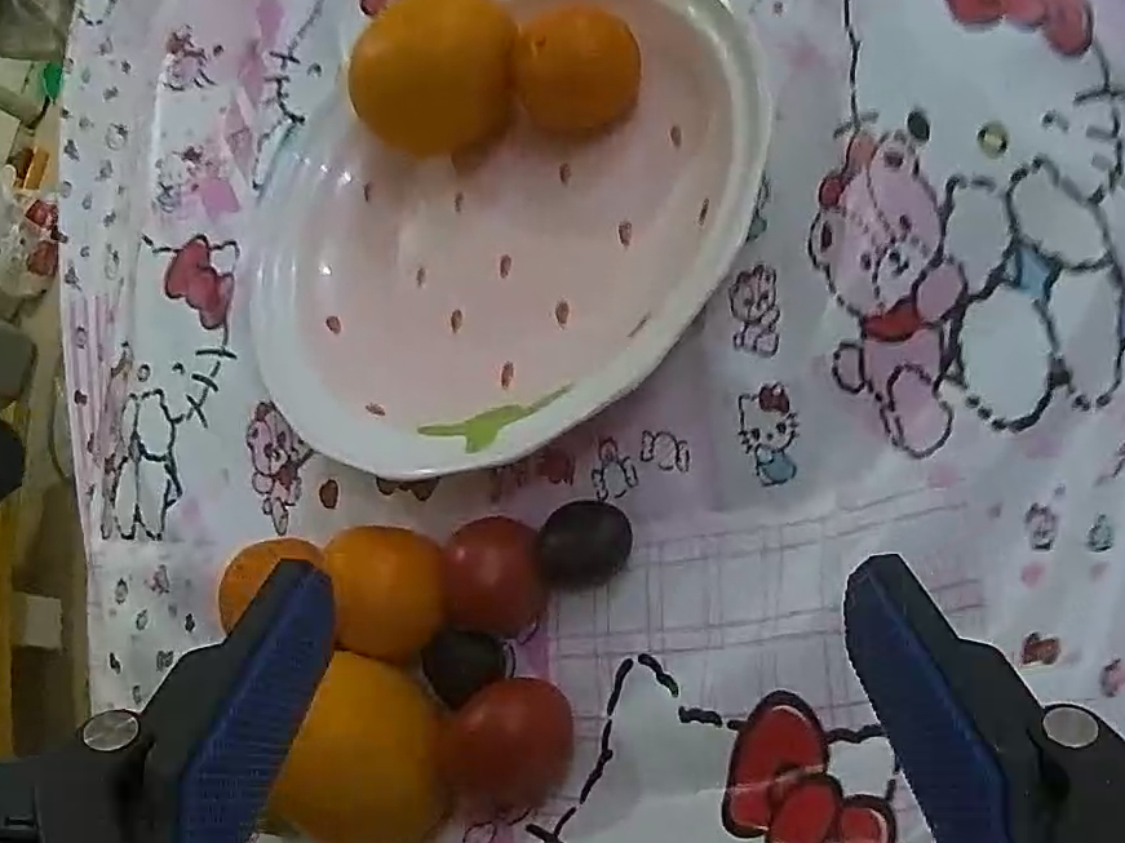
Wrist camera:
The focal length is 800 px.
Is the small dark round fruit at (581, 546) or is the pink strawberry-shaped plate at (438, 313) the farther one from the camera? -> The pink strawberry-shaped plate is deeper.
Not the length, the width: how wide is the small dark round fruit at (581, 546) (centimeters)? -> About 2.5 centimeters.
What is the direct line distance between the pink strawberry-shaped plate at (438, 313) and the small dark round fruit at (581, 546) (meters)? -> Approximately 0.104 meters.
